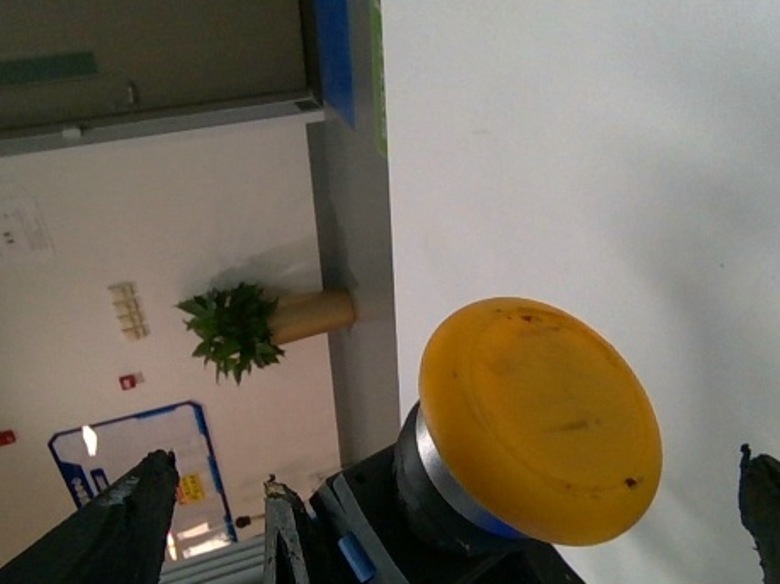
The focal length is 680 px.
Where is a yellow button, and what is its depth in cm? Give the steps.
Position in the image: (541, 420)
Edge pixels: (443, 322), (637, 517)
Apparent size = √((637 − 443)² + (517 − 322)²) = 275 px
True size ≈ 3.6 cm
Distance = focal length × true size ÷ apparent size = 680 × 3.6 ÷ 275 = 8.9 cm
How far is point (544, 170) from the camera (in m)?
0.26
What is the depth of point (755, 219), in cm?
16.8
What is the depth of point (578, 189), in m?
0.24
